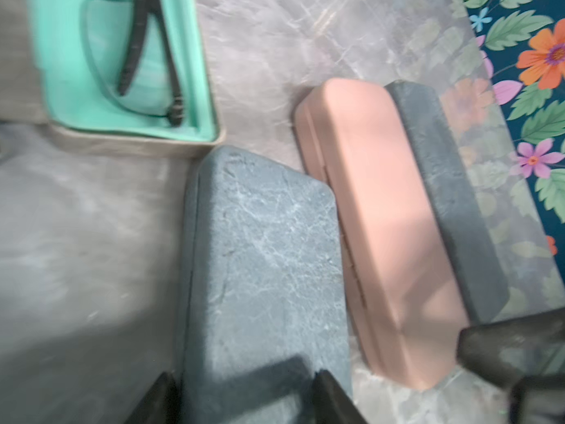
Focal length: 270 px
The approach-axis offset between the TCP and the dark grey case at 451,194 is 0.11 m.
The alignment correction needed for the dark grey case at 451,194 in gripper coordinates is 0.14 m to the right and 0.02 m up.
